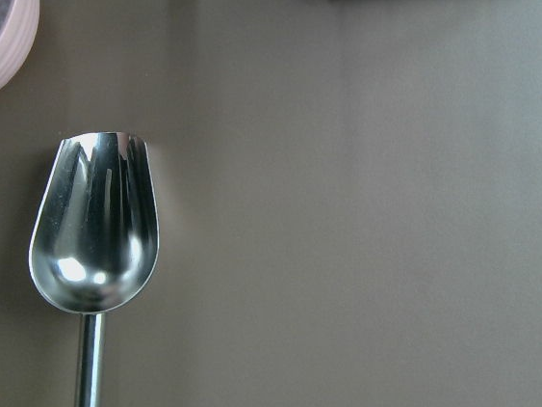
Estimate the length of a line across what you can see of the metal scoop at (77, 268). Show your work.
Real size ≈ 9.1 cm
Endpoints: (28, 257), (144, 284)
Size in the image = √((144 - 28)² + (284 - 257)²) = 119 px
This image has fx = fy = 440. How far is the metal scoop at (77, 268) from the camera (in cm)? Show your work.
Depth = focal length · real size / size in the image = 440 · 9.1 / 119 = 33.6 cm
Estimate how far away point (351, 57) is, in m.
0.395
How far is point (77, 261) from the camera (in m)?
0.353
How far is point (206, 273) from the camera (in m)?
0.380
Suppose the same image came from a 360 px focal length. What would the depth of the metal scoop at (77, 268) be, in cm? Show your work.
Depth = focal length · real size / size in the image = 360 · 9.1 / 119 = 27.5 cm
